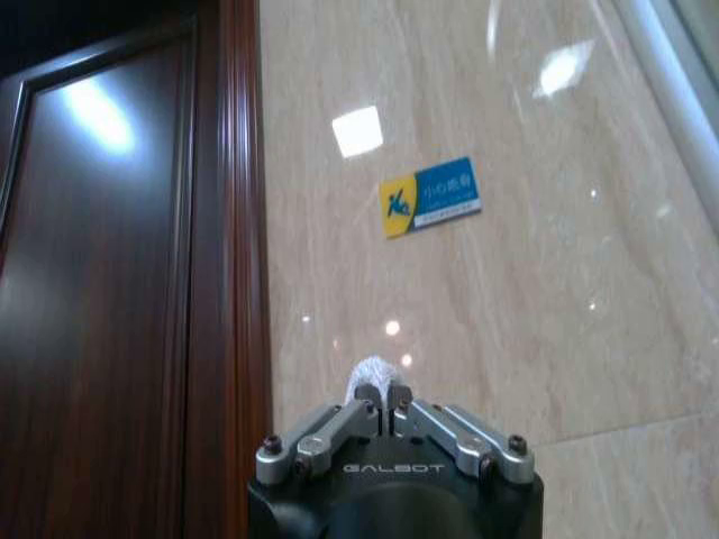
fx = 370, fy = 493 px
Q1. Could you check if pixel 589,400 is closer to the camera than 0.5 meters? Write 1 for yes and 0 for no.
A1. 1

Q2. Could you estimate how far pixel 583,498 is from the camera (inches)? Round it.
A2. It's 13 inches away.

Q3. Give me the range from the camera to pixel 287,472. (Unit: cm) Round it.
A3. Close to 12 centimeters.

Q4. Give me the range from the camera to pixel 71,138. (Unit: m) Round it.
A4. Around 0.75 meters.

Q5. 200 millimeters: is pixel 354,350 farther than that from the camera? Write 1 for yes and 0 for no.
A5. 1

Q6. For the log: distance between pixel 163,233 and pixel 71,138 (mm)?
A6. About 315 millimeters, straight-line.

